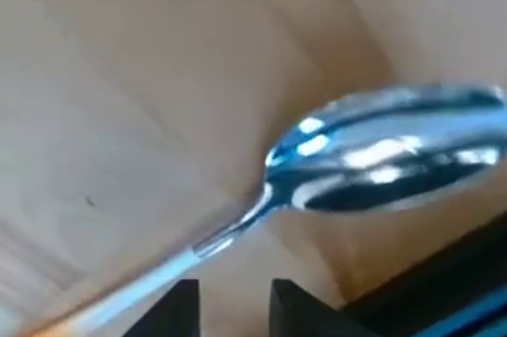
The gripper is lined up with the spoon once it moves 3.3 centimetres right and 3.1 centimetres up.
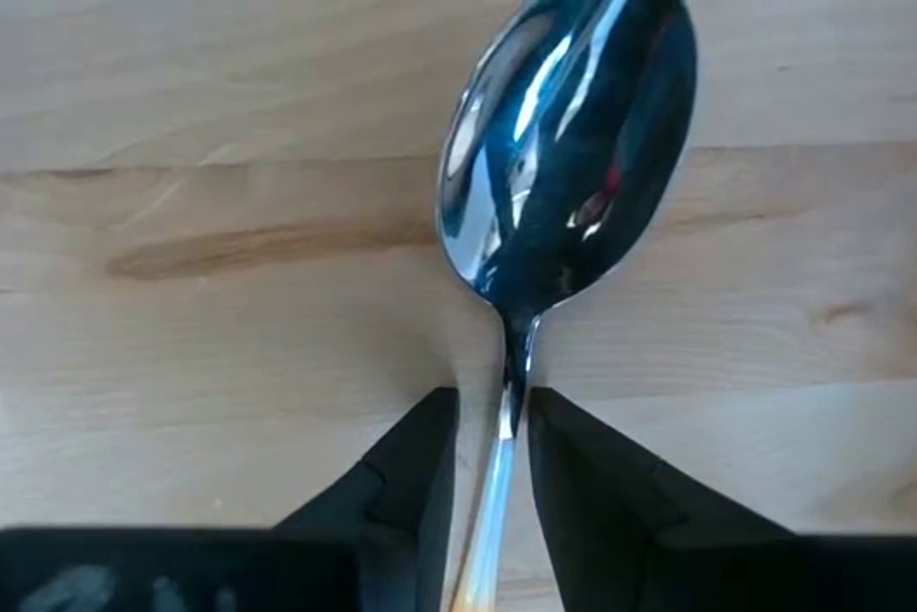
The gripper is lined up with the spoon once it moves 0.6 centimetres right and 5.0 centimetres up.
